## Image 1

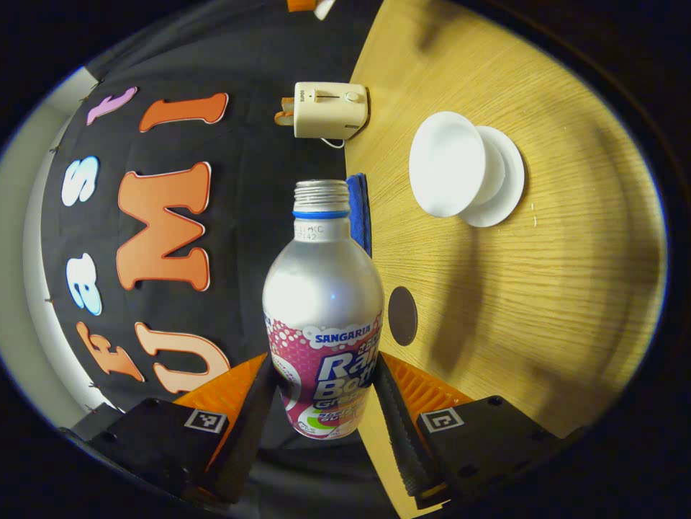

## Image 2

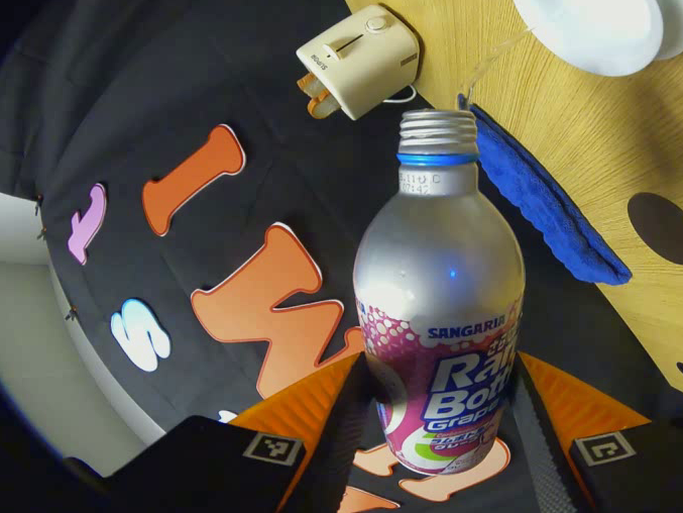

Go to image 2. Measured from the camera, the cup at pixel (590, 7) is 7 centimeters away.
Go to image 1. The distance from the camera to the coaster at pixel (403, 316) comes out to 32 centimeters.
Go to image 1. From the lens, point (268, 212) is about 52 centimeters away.
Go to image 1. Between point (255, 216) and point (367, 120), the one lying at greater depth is point (255, 216).
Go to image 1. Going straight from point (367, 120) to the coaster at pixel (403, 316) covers 43 centimeters.
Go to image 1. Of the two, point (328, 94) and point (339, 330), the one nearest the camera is point (339, 330).
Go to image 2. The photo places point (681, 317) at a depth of 23 centimeters.
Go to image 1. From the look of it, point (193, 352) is 46 centimeters from the camera.
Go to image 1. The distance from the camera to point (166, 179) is 43 centimeters.
